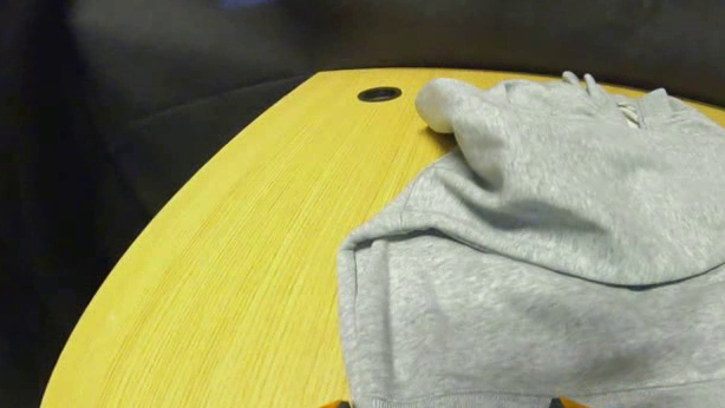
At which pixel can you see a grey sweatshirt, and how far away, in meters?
[608, 295], 0.158 meters

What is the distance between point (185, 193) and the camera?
1.122 feet

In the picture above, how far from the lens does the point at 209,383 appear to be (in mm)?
172

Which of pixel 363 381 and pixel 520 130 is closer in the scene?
pixel 363 381

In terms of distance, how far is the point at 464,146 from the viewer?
0.237 metres

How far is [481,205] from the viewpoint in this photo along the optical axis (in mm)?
214

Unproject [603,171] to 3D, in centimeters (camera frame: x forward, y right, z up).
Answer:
(20.4, 15.0, 2.8)

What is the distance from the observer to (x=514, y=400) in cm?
13.1

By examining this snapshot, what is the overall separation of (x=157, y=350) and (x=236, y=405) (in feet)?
0.243

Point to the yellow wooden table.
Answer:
(219, 295)

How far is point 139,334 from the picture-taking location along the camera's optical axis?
0.207 meters

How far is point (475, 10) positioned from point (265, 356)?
21.03 inches

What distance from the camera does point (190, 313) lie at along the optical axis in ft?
0.710

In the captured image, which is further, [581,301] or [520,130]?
[520,130]

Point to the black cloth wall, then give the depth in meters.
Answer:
[455, 0], 0.459 meters

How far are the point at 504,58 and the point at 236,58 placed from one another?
0.420 m

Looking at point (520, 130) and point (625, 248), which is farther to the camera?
point (520, 130)

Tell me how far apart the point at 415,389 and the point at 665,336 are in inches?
5.00

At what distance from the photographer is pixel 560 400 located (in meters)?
0.113

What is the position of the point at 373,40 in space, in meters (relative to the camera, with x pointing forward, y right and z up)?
(0.529, 0.003, 0.282)
